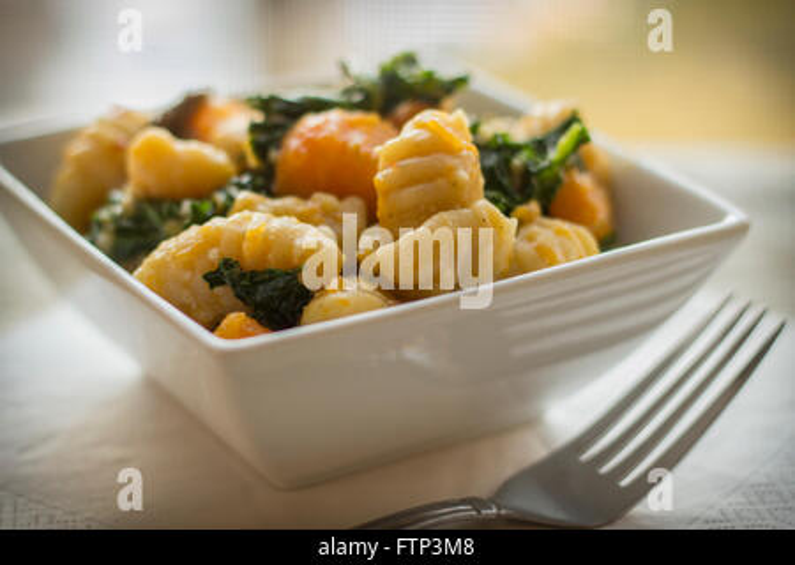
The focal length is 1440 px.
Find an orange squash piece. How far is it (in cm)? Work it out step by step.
Position in the image: (333, 154)
Edges: (276, 175), (396, 133)
Span in pixels = sqrt((396 - 276)**2 + (175 - 133)**2) = 127 px
True span ~ 2.7 cm
Depth = focal length * true span / span in pixels = 1440 * 2.7 / 127 = 30.6 cm
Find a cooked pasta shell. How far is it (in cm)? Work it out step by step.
Position in the image: (234, 244)
Edges: (143, 283), (324, 232)
Span in pixels = sqrt((324 - 143)**2 + (283 - 232)**2) = 188 px
True span ~ 3.5 cm
Depth = focal length * true span / span in pixels = 1440 * 3.5 / 188 = 26.8 cm
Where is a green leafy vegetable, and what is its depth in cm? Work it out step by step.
Position in the image: (348, 97)
Edges: (249, 131), (467, 76)
Span in pixels = sqrt((467 - 249)**2 + (131 - 76)**2) = 225 px
True span ~ 5.3 cm
Depth = focal length * true span / span in pixels = 1440 * 5.3 / 225 = 33.9 cm
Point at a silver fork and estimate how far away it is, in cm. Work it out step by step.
Position in the image: (626, 431)
Edges: (361, 527), (781, 325)
Span in pixels = sqrt((781 - 361)**2 + (527 - 325)**2) = 466 px
True span ~ 9.2 cm
Depth = focal length * true span / span in pixels = 1440 * 9.2 / 466 = 28.4 cm
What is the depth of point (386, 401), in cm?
26.4
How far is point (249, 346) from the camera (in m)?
0.239
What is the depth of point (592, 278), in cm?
26.6
